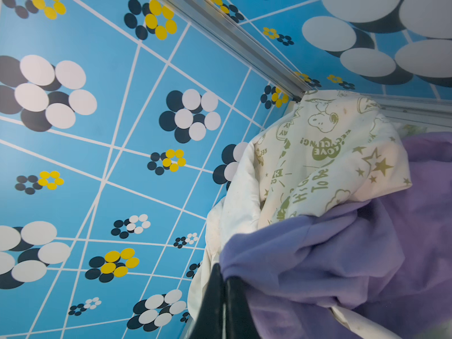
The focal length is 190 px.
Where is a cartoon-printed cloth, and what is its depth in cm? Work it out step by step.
Location: (304, 158)
Edges: (254, 166), (398, 136)
Size in pixels = sqrt((398 - 254)**2 + (166 - 136)**2) = 147 px
Real size ~ 20.4 cm
Distance from the camera = focal length * real size / size in pixels = 190 * 20.4 / 147 = 26.4 cm
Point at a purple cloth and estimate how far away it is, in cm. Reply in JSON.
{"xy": [421, 281], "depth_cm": 19.0}
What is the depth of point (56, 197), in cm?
37.0
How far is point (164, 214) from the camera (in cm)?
48.4
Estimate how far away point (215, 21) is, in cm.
34.6
